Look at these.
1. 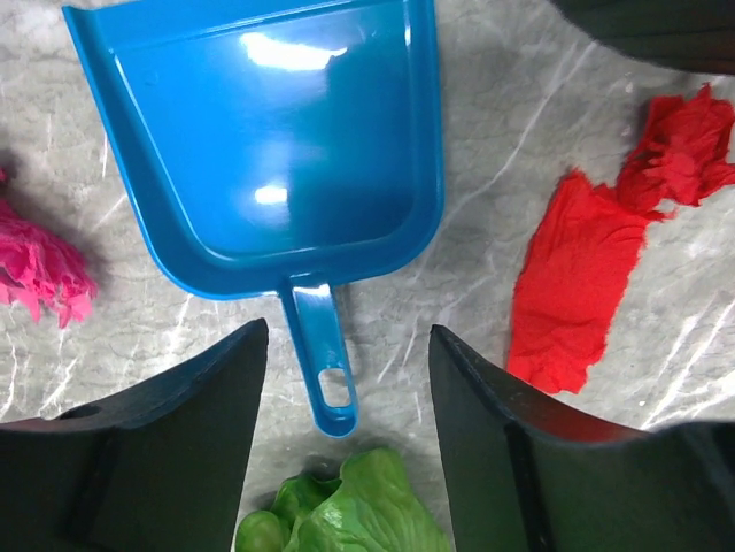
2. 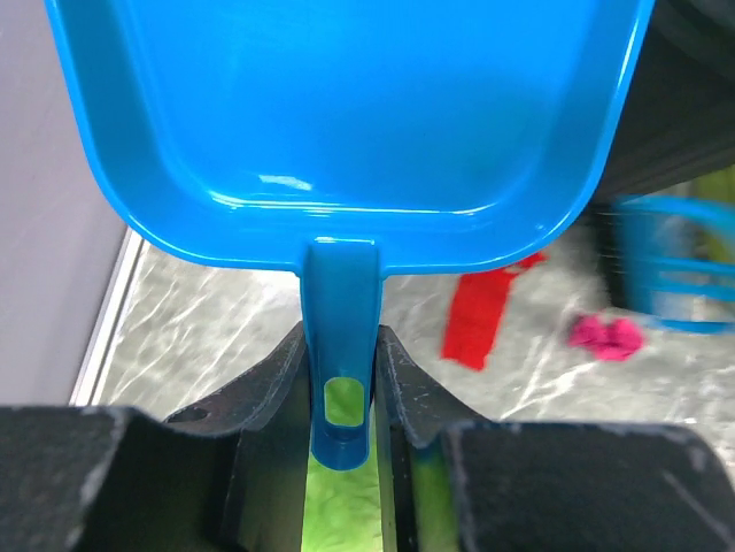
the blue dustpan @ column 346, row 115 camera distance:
109 millimetres
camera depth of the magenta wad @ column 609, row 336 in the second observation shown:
393 millimetres
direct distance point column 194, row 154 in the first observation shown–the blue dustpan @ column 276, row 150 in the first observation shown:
33 millimetres
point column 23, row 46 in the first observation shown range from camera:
167 millimetres
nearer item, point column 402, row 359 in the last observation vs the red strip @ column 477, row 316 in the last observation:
Point column 402, row 359 in the last observation
